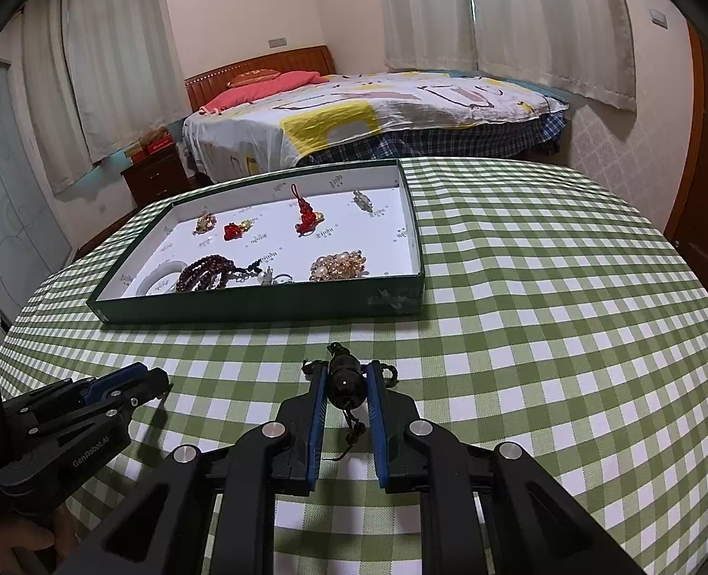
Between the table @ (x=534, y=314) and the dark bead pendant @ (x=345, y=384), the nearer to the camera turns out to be the dark bead pendant.
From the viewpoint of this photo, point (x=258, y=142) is 58 cm away.
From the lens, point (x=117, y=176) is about 169 cm away.
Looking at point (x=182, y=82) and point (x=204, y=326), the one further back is point (x=182, y=82).
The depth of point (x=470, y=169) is 40 cm.
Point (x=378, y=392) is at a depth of 9 cm.
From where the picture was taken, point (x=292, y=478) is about 6 cm away.
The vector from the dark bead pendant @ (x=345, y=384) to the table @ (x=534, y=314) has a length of 15 cm.
